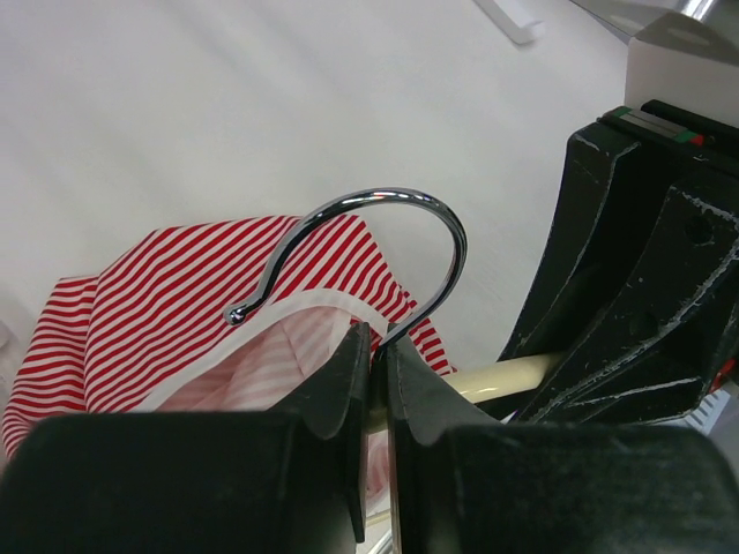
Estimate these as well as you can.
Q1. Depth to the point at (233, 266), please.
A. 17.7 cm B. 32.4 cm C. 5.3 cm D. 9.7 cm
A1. B. 32.4 cm

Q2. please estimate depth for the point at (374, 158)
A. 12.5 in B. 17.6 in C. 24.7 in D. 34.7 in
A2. B. 17.6 in

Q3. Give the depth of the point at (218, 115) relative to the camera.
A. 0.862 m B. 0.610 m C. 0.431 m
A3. C. 0.431 m

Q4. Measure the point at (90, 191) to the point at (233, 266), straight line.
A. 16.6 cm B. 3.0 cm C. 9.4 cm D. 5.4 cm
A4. A. 16.6 cm

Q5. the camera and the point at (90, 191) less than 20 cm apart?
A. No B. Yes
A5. A. No

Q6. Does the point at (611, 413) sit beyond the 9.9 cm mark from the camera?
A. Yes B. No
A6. A. Yes

